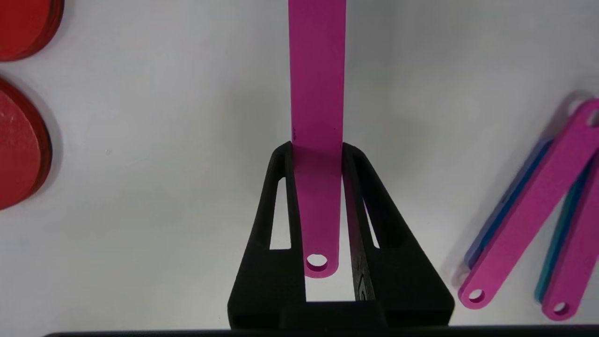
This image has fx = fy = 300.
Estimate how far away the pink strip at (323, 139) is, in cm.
11.4
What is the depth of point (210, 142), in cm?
15.6
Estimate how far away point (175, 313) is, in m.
0.184
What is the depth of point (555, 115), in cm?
15.9
